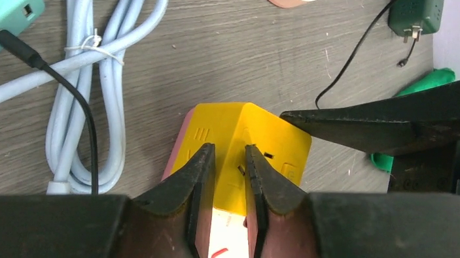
Q1. Which side of the yellow cube socket adapter seen at 231,125, right or left, should a spoon go if it must sit between the yellow cube socket adapter seen at 231,125 and the teal adapter seen at 0,4 in the picture?
A1. left

Q2. If the teal adapter seen at 0,4 were moved across to the opposite side of the gripper, which way would it go in the image, right or left?
A2. right

